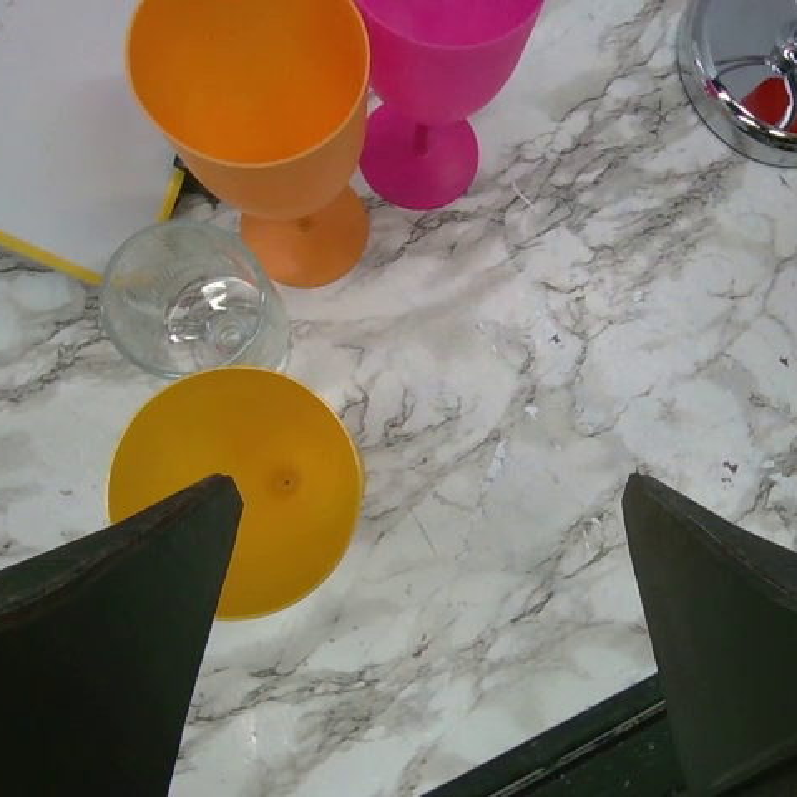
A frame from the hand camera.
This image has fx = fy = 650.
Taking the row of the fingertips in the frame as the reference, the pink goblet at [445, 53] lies above it.
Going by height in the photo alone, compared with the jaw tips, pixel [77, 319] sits higher.
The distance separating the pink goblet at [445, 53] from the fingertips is 17.7 centimeters.
